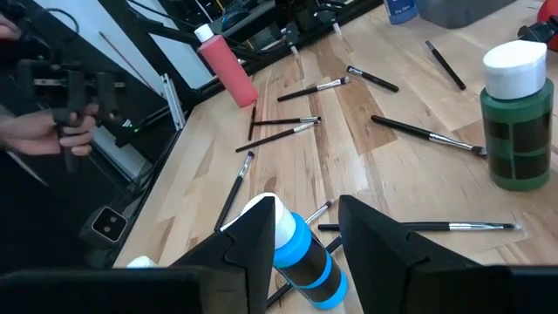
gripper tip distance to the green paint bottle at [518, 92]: 13.9cm
